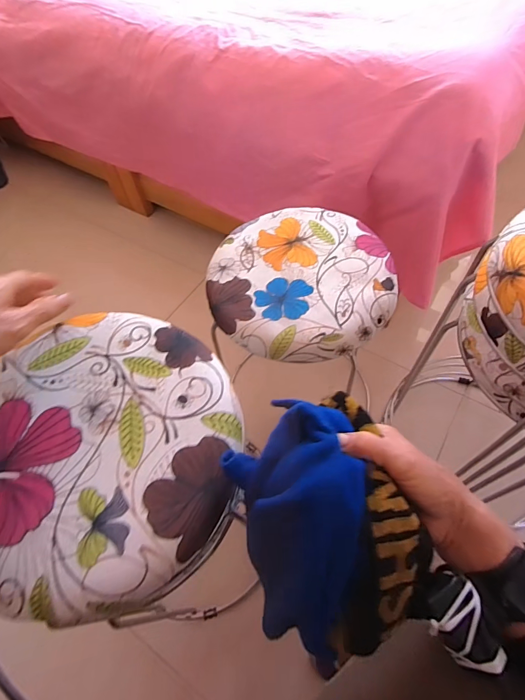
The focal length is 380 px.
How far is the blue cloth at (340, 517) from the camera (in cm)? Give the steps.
Edges: (275, 400), (340, 667)
Physical size ≈ 21.4 cm
Apparent size = √((340 − 275)² + (667 − 400)²) = 275 px
Depth = focal length × physical size ÷ apparent size = 380 × 21.4 ÷ 275 = 29.6 cm
